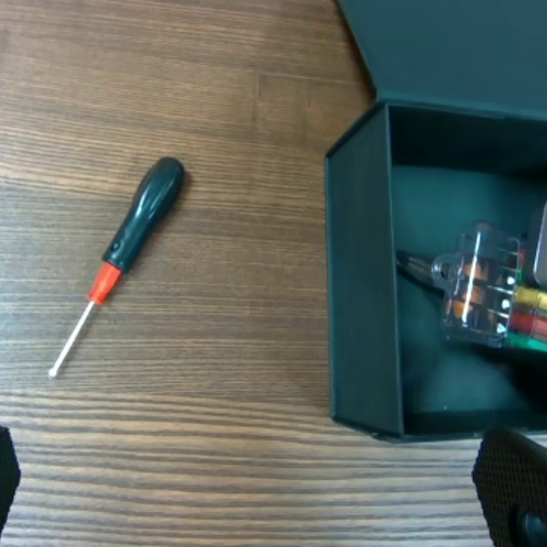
1. Sorting detections by x descending, would the lid come before or after an object sitting exactly at the image centre?
before
2. Measured horizontally, which side edge of the photo is a shorter distance from the lid: left or right?
right
